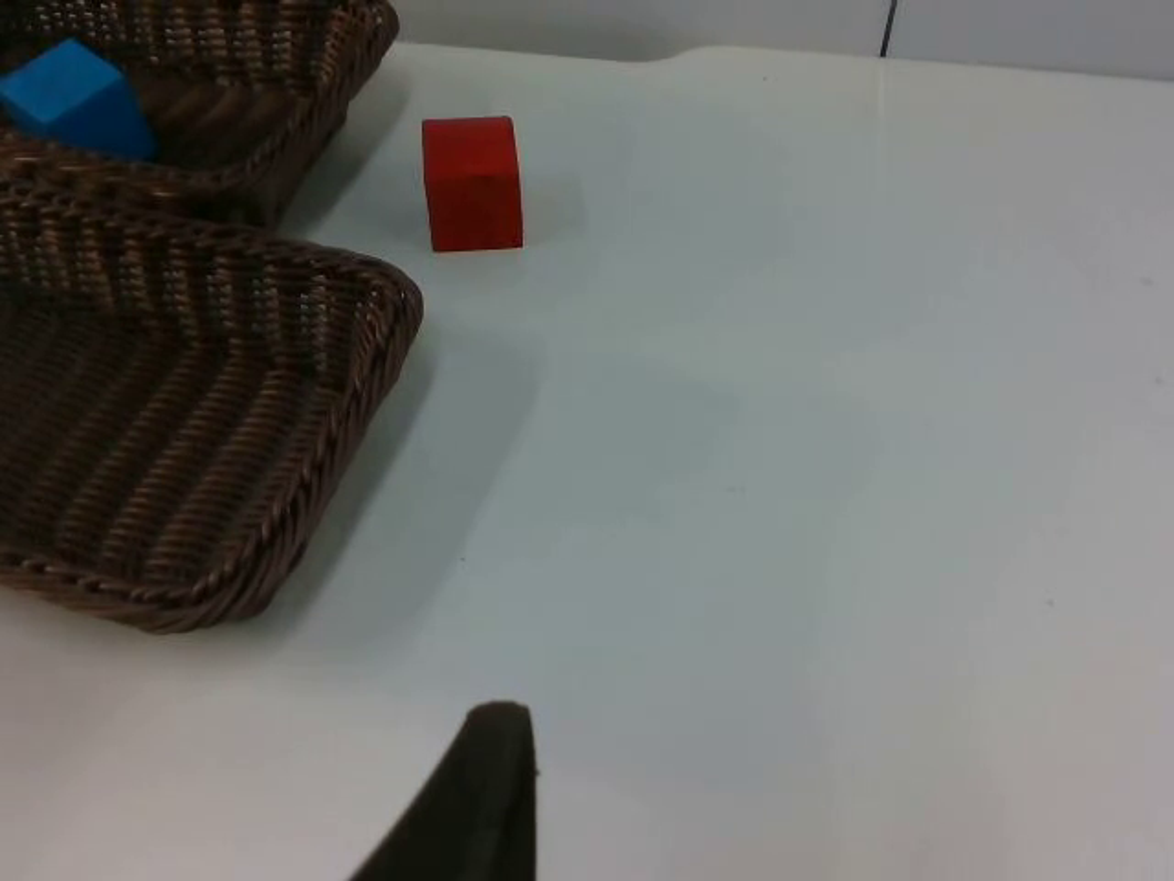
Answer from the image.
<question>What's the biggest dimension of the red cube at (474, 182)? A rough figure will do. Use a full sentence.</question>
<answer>The maximum extent of the red cube at (474, 182) is roughly 7cm.</answer>
